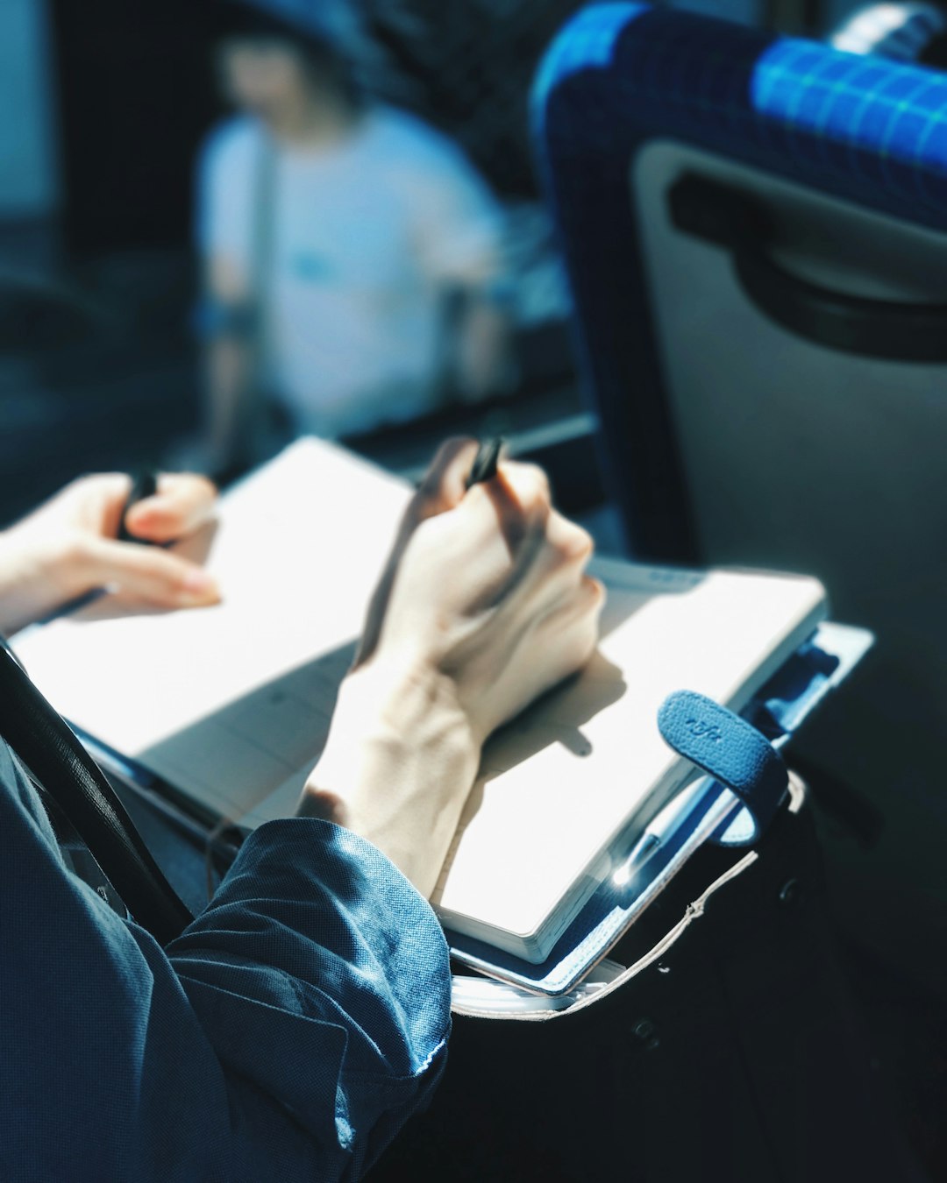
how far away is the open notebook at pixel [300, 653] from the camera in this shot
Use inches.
23.7

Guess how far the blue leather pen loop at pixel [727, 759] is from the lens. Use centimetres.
49.6

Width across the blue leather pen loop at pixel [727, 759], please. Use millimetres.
19

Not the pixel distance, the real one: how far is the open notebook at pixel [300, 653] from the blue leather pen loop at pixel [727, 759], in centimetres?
17.6

